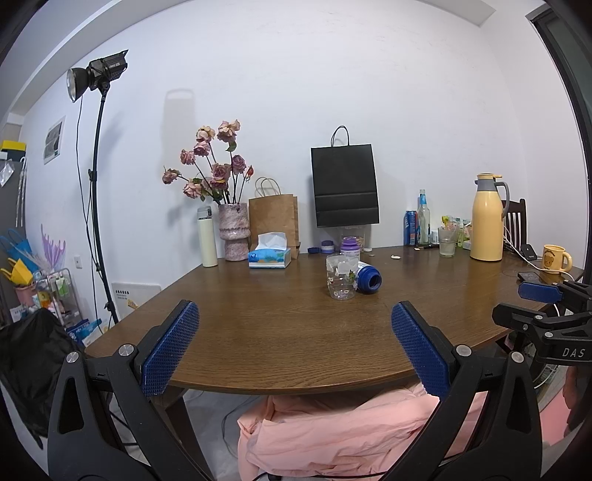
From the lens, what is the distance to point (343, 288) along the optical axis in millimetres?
476

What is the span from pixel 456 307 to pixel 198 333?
506 mm

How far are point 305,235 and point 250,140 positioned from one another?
1.638 feet

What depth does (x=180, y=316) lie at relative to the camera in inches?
3.45

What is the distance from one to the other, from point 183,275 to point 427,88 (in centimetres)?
165.4

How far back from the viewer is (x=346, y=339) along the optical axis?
0.33 meters

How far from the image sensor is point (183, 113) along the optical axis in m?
0.94

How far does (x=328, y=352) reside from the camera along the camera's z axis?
30.1 cm

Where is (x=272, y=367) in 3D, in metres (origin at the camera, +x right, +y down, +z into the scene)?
(-0.029, 0.179, 0.273)

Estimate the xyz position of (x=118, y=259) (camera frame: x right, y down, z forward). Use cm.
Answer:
(-103.5, 13.4, 104.2)

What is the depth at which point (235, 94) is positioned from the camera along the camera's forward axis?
3.035 ft

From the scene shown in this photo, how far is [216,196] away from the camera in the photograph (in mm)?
870

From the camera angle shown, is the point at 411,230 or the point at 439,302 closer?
the point at 439,302

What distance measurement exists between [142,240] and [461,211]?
1721mm

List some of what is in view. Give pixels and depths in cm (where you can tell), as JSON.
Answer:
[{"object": "purple jar", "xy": [350, 249], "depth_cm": 69.5}, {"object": "blue bottle", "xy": [366, 278], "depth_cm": 48.8}, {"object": "clear cup", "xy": [341, 276]}, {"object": "table", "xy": [281, 333], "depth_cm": 36.6}]

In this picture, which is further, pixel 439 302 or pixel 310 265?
pixel 310 265

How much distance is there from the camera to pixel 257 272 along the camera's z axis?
75.0cm

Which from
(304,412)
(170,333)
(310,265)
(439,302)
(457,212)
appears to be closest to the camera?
(170,333)
